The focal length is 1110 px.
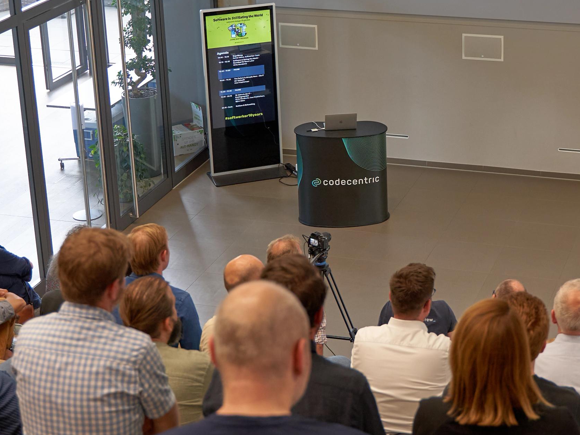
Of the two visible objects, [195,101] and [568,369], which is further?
[195,101]

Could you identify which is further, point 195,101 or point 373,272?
point 195,101

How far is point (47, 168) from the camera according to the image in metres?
8.20

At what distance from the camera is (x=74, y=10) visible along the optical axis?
8.38 metres

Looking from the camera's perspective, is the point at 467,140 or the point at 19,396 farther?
the point at 467,140

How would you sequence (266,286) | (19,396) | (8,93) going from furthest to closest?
(8,93), (19,396), (266,286)

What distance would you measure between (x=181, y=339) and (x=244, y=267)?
42 centimetres

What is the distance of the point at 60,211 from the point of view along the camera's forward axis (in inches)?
332

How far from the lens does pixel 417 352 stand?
3969 mm

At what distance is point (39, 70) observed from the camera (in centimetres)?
794

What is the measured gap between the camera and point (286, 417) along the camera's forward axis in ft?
6.69

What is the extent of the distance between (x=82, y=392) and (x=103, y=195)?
19.8 feet

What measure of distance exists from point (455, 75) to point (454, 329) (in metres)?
7.31

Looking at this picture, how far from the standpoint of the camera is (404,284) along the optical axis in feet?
13.4

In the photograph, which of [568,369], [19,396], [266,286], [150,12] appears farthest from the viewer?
[150,12]

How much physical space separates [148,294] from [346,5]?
6839 millimetres

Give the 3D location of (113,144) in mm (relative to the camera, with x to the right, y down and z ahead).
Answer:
(-1386, -579, 8998)

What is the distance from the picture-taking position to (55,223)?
27.5ft

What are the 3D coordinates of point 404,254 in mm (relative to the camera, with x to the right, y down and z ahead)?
(880, 285, 8473)

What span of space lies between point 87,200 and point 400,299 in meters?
5.07

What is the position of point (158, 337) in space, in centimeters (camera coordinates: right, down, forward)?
(-43, 39, 373)

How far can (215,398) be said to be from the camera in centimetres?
305

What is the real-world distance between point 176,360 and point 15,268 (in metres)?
2.91
